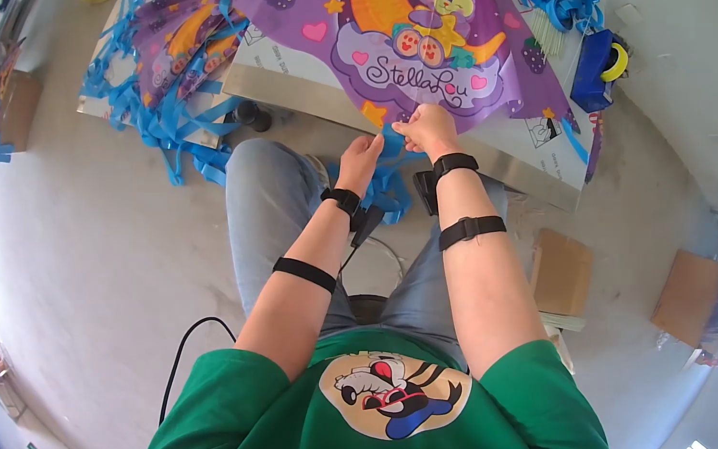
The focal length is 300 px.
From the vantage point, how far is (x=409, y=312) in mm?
507

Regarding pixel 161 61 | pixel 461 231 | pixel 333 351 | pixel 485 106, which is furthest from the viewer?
pixel 161 61

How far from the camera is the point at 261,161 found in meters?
0.46

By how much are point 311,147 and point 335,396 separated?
0.79m

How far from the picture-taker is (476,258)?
0.31m

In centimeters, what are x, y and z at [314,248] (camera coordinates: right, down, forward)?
(-6.0, 3.2, 39.5)

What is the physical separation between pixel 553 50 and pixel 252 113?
2.482ft

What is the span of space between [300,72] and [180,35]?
638 mm

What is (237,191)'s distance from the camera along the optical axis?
0.46 metres

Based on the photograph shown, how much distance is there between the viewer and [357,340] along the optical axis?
0.43m

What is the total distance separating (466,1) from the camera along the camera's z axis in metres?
0.44

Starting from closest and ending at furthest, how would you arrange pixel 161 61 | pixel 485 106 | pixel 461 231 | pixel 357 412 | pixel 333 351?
pixel 357 412
pixel 461 231
pixel 333 351
pixel 485 106
pixel 161 61

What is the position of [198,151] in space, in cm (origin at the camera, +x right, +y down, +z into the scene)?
(-54.2, -23.6, 86.2)

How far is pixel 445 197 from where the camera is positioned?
37.6cm

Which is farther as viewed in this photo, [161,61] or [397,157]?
[161,61]

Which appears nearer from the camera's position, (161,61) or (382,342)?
(382,342)

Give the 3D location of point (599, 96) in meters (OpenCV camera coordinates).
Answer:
(0.500, -0.267, 0.420)

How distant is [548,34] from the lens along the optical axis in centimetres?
45.3

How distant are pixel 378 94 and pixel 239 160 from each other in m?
0.26

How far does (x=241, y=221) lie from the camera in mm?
457

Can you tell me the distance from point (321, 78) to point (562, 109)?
1.677 ft

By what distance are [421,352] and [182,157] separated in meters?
0.95

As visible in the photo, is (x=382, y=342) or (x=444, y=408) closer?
(x=444, y=408)
